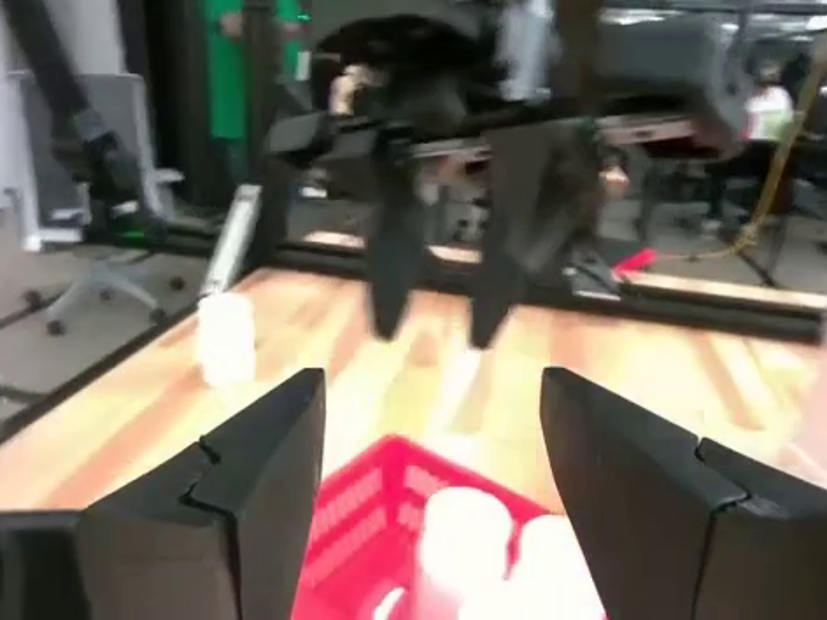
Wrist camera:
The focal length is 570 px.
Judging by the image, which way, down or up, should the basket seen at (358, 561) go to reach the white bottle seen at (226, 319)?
Up.

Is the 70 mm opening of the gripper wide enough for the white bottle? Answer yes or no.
Yes.

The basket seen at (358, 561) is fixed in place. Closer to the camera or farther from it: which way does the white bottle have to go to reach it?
Closer.

